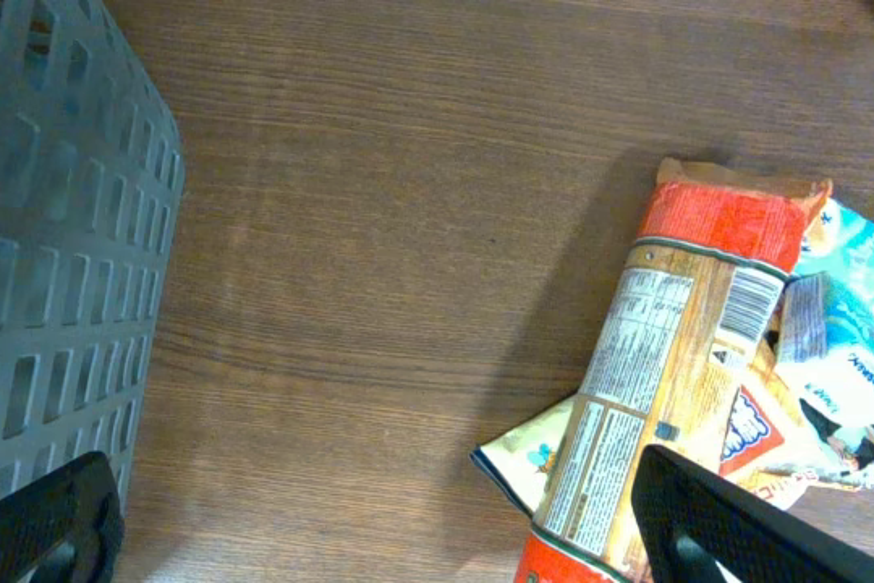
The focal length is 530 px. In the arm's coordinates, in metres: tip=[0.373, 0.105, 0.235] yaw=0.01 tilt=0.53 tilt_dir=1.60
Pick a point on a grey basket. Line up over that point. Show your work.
Grey basket: pixel (23, 167)
Where the gripper would land: (382, 372)
Error right in the image ≈ -0.114 m
Error up in the image ≈ 0.077 m
Image right, in the arm's axes = (cos(yaw), sin(yaw)) = (cos(0.01), sin(0.01)) = (1.000, 0.010)
Image up, in the arm's axes = (-sin(yaw), cos(yaw)) = (-0.010, 1.000)
Move = error right × image right + error up × image up = -0.114 × (1.000, 0.010) + 0.077 × (-0.010, 1.000) = (-0.115, 0.076) m
Target = tip + move = (0.373, 0.105) + (-0.115, 0.076) = (0.258, 0.181) m
Length of the move = √((-0.115)² + 0.076²) = 0.138 m
Already lined up (within 0.02 m)? 0.138 ≥ 0.02, so no
